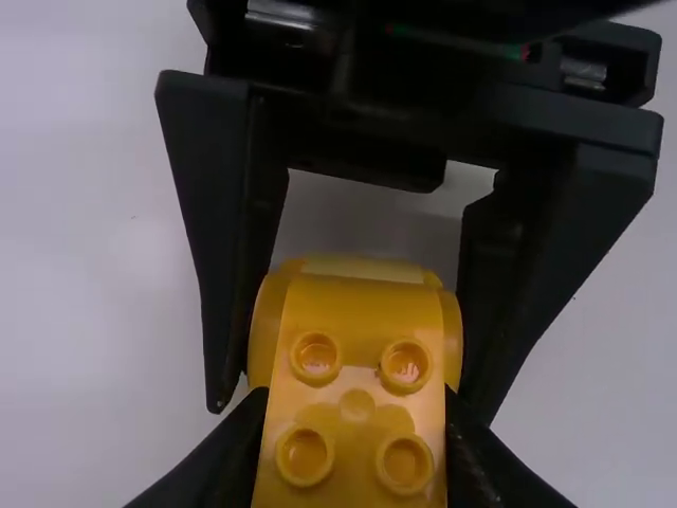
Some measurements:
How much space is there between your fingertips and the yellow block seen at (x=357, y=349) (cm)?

2.1

